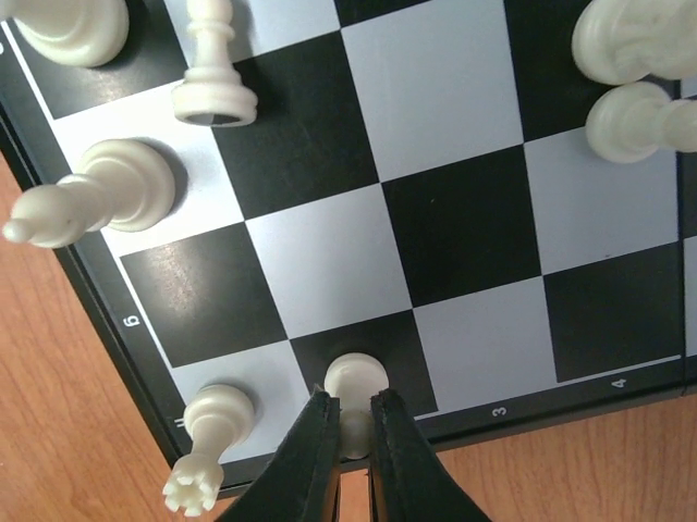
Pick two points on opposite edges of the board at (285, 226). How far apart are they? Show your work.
Actual span: about 14.0 cm
Edges: (66, 267), (674, 156)
Span in pixels = sqrt((674 - 66)^2 + (267 - 156)^2) = 618 px
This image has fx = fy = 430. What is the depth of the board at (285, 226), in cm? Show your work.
Distance = focal length * actual span / span in pixels = 430 * 14.0 / 618 = 9.7 cm
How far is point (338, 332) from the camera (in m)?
0.11
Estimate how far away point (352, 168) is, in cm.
9.2
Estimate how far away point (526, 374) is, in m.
0.11
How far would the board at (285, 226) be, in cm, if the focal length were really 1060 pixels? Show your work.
Distance = focal length * actual span / span in pixels = 1060 * 14.0 / 618 = 24.0 cm
